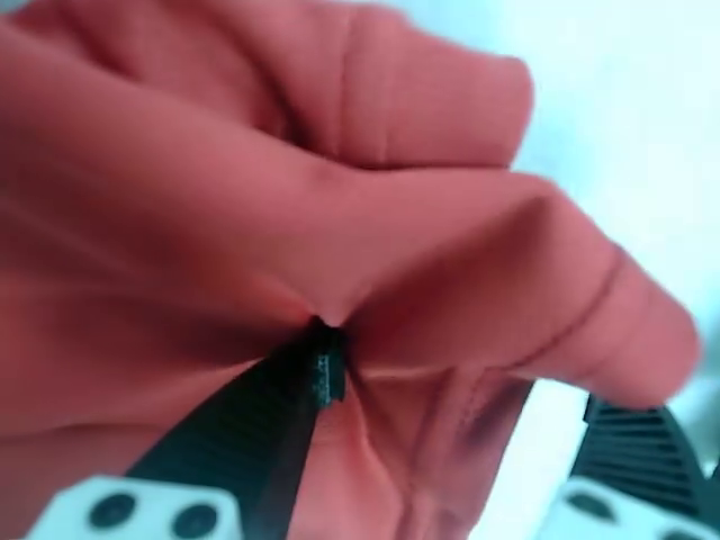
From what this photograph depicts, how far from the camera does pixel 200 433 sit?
9.0 centimetres

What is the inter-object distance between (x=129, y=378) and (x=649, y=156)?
11.8 centimetres

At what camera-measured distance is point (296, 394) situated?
10.4 cm

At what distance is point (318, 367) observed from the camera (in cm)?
11.4

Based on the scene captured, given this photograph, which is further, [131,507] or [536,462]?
[536,462]

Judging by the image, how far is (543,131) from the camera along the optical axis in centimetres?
8.3

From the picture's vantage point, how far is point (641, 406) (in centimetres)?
10.0

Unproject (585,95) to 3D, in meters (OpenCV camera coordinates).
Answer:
(0.033, -0.027, 0.079)

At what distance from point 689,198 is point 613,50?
0.031m

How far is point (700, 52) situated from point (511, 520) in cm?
14.7

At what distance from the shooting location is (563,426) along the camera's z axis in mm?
132

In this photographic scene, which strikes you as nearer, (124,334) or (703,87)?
(703,87)

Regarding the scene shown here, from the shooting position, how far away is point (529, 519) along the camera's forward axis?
165 mm

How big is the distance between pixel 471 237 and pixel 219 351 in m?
0.066

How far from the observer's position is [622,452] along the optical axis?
8.7cm

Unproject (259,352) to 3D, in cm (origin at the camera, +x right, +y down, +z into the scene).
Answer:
(-2.7, 2.0, 12.3)

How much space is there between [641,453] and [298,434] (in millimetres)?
63

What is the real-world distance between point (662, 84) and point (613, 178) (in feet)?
0.053

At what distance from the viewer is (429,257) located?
0.099 meters

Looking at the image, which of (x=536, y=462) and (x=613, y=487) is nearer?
(x=613, y=487)

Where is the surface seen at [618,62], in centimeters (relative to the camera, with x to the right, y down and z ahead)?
(3.7, -3.1, 7.5)

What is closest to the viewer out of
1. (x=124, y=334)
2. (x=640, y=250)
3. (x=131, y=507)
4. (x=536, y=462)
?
(x=131, y=507)

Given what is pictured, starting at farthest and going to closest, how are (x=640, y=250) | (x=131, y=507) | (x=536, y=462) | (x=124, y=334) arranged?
(x=536, y=462)
(x=124, y=334)
(x=640, y=250)
(x=131, y=507)
